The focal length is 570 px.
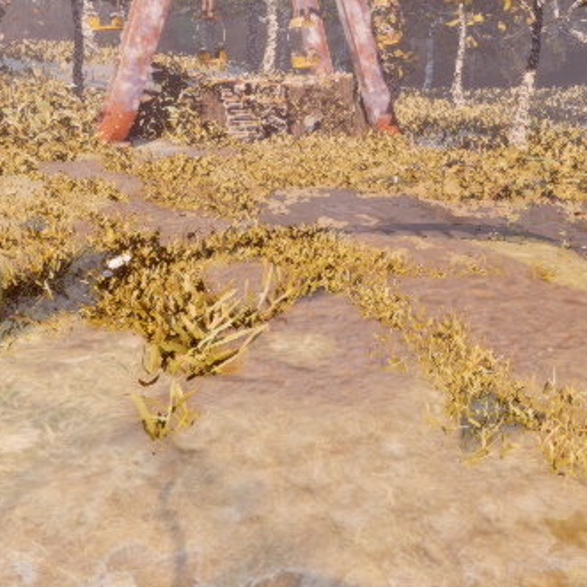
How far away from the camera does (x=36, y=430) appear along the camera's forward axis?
6.39 meters

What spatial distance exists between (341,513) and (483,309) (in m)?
5.62

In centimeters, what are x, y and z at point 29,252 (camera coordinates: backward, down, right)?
(-1184, -83, -521)

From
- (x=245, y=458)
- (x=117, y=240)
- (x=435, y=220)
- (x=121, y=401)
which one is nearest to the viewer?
(x=245, y=458)

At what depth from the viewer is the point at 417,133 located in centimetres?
3502

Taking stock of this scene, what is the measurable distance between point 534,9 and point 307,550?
2490 cm

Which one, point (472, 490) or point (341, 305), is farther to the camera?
point (341, 305)

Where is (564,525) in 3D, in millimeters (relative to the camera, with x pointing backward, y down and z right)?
(-5160, 2171, 2553)

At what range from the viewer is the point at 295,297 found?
9.30 metres

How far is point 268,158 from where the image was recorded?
92.1 feet

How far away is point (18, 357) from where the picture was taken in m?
7.90

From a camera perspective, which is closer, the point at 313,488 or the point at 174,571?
the point at 174,571

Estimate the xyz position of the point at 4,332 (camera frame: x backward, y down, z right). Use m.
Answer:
(-8.32, 0.53, -3.97)

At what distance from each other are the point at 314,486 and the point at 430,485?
116cm

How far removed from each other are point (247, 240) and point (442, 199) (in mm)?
10653

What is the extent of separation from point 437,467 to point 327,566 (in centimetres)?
174

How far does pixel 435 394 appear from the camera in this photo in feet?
23.7

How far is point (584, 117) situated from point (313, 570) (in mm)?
63303

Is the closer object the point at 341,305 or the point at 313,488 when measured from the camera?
the point at 313,488

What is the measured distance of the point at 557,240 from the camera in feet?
53.4

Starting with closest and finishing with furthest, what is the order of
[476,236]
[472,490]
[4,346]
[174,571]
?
[174,571] < [472,490] < [4,346] < [476,236]

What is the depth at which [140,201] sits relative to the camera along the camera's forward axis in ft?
57.2

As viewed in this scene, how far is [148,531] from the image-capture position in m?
5.19
